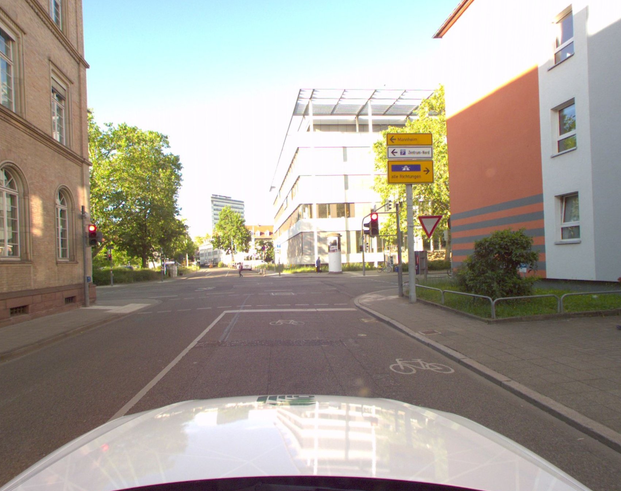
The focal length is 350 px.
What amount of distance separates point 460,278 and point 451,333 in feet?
16.3

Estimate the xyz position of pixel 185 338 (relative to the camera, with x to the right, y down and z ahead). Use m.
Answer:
(-2.63, 1.92, 7.11)

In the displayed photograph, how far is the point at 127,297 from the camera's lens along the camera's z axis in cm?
1774

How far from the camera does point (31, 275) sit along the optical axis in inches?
399

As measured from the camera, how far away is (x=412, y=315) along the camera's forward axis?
9419 mm

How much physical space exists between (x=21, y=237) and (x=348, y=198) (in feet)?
136

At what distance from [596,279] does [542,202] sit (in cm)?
303

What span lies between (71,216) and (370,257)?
39.8 metres

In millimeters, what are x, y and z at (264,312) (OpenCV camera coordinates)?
(-1450, 2025, 10607)

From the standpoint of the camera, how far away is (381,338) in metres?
7.25

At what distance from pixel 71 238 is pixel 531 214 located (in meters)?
16.9

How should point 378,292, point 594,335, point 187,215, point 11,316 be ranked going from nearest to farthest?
1. point 594,335
2. point 11,316
3. point 378,292
4. point 187,215

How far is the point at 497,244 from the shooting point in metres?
8.87

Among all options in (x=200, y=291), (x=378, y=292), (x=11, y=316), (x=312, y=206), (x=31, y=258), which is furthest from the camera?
(x=312, y=206)

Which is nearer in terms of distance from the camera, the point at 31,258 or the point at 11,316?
the point at 11,316

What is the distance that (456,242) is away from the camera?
17.5 metres

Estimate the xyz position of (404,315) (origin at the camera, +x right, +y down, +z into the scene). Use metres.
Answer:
(2.44, 1.82, 9.50)

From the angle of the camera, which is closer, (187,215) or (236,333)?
(236,333)

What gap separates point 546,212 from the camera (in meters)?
12.5

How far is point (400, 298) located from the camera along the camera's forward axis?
42.5 ft

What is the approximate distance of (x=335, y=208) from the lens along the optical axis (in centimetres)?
4842

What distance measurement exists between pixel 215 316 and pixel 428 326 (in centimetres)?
580

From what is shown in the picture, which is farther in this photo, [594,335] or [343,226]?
[343,226]
